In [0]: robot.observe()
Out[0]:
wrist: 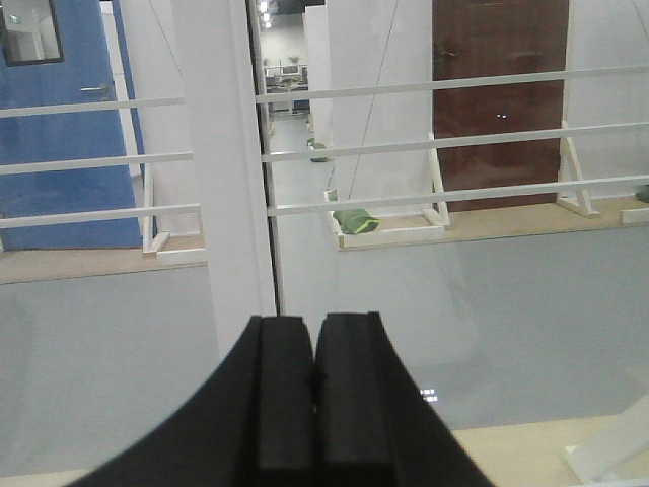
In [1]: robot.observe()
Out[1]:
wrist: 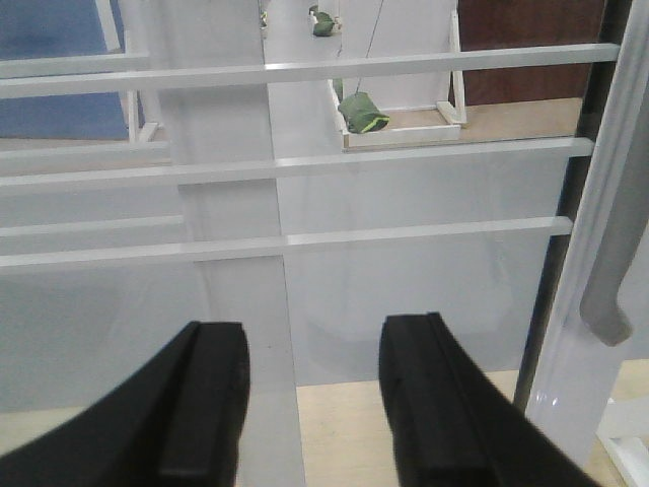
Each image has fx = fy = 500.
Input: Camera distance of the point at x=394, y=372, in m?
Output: Approx. 0.099 m.
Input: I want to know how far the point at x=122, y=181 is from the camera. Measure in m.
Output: Approx. 0.370 m.
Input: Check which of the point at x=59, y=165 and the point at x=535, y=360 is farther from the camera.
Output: The point at x=535, y=360.
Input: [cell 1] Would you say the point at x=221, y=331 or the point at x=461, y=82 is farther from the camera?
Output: The point at x=461, y=82.
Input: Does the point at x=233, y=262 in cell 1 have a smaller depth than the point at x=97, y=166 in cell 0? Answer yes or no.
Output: Yes.
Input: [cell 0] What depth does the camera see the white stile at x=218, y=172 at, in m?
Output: Approx. 0.570 m.
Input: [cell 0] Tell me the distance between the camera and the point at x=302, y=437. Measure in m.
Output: Approx. 0.076 m.
